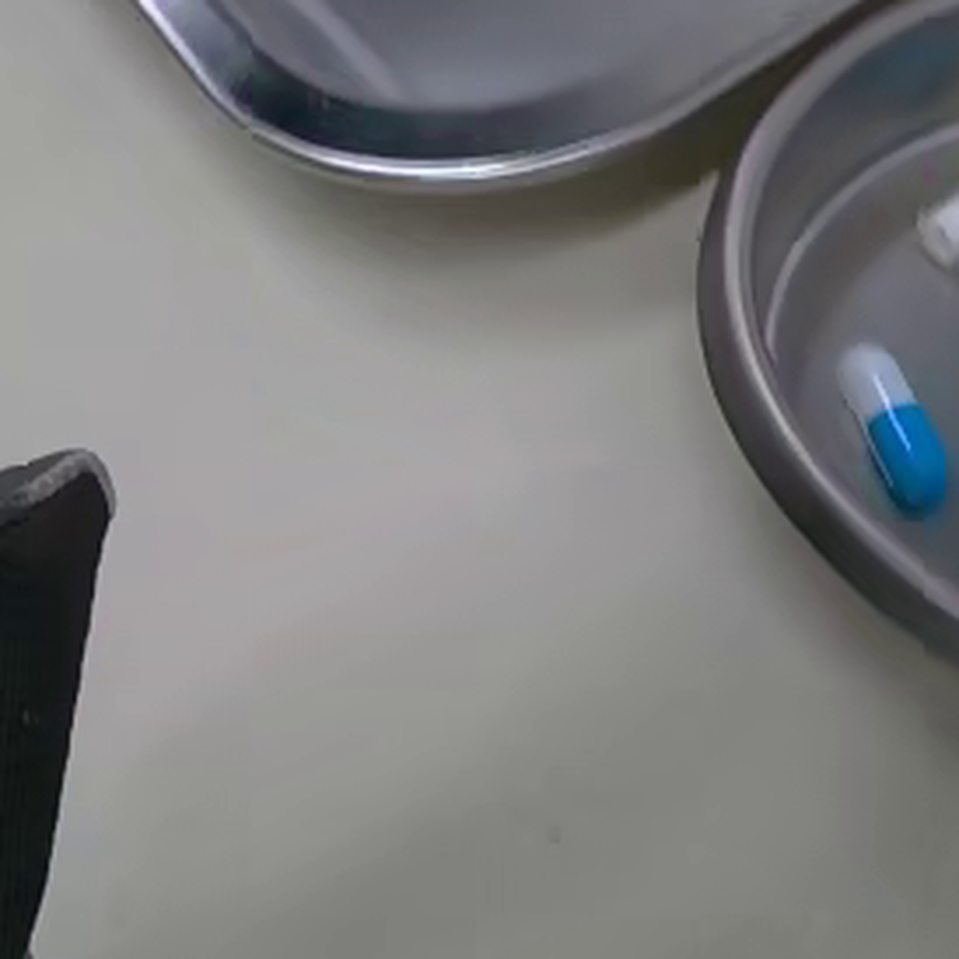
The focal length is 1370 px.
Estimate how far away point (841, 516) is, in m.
0.14
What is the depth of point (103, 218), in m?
0.21
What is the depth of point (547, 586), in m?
0.17
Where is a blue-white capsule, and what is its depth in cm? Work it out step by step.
Location: (901, 435)
Opposite edges: (854, 347), (934, 506)
Span in the image = sqrt((934 - 854)^2 + (506 - 347)^2) = 178 px
Real span ≈ 2.2 cm
Depth = focal length * real span / span in the image = 1370 * 2.2 / 178 = 16.9 cm
